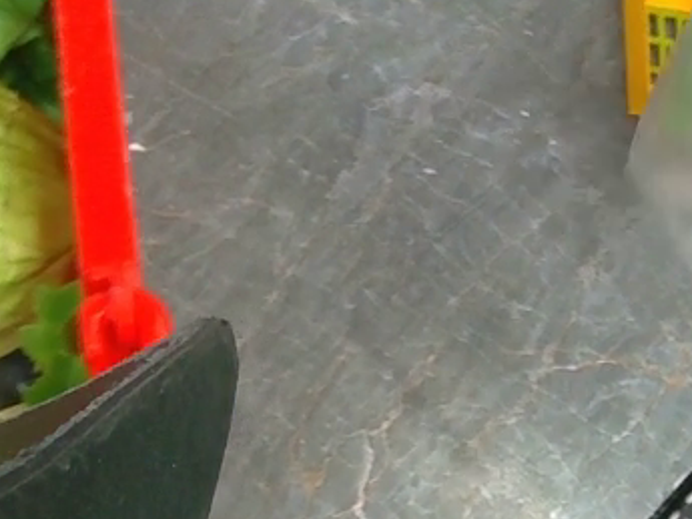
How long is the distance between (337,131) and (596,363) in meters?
0.197

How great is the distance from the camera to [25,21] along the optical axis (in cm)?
33.4

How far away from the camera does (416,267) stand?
481mm

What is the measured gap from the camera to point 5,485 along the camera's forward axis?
8.8 cm

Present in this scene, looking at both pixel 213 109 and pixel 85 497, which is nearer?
pixel 85 497

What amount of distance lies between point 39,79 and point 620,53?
35.1 centimetres

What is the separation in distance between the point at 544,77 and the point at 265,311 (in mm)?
222

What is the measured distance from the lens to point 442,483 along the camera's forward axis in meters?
0.448

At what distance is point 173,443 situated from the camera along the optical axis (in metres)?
0.126

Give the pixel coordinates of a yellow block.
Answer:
(664, 17)

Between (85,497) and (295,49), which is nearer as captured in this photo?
(85,497)

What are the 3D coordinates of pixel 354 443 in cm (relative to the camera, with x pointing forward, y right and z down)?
(45.1, 0.6, 9.4)

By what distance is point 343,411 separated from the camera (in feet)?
1.493

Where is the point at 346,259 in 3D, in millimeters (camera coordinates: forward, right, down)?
(479, 2, 0)

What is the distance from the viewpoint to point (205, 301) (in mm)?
465

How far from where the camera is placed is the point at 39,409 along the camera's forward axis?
0.112 meters

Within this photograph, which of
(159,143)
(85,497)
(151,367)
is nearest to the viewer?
(85,497)

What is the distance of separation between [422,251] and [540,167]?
9.1 centimetres
